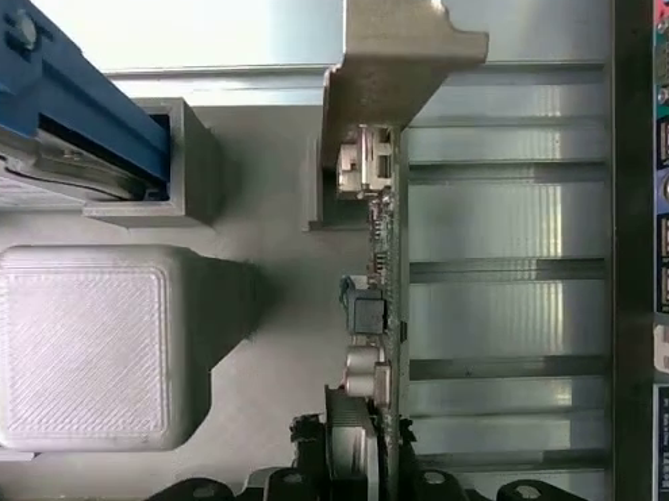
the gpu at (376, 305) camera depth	12.9 centimetres.
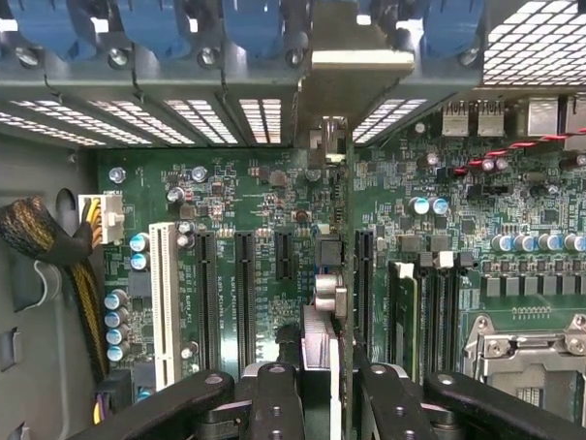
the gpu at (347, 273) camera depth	11.9 centimetres.
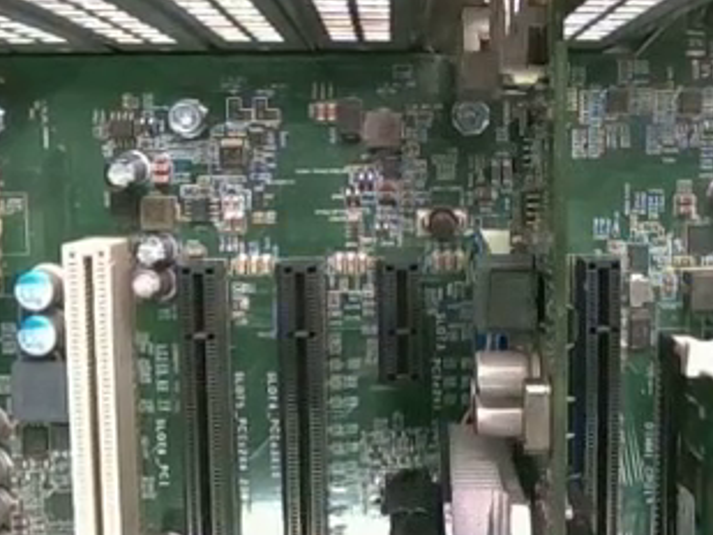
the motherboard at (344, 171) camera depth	19.1 centimetres.
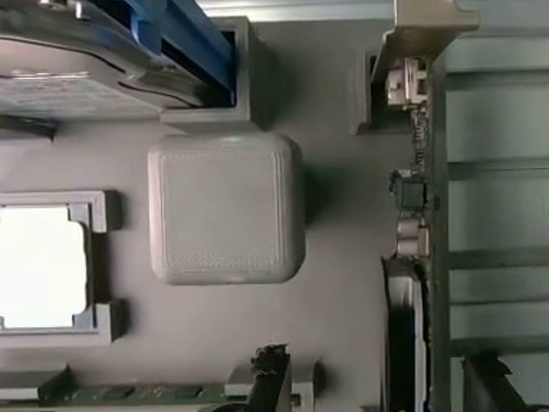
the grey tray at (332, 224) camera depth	24.6 centimetres.
